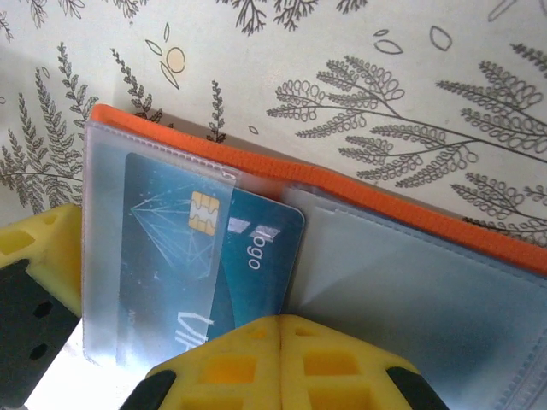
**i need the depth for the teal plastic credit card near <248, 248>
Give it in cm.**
9

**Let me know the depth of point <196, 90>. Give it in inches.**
4

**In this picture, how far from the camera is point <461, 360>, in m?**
0.08

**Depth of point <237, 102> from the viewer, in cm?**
9

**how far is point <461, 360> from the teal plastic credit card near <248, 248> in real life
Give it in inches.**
2

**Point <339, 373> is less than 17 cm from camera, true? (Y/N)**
Y.

